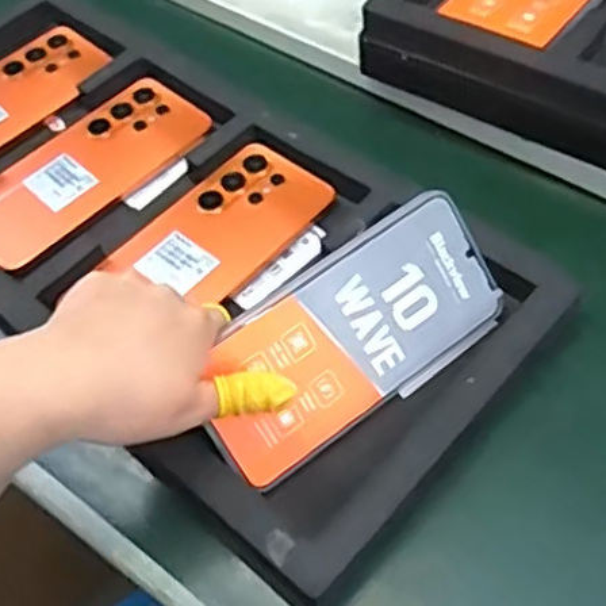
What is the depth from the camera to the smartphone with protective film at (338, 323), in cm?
41.5
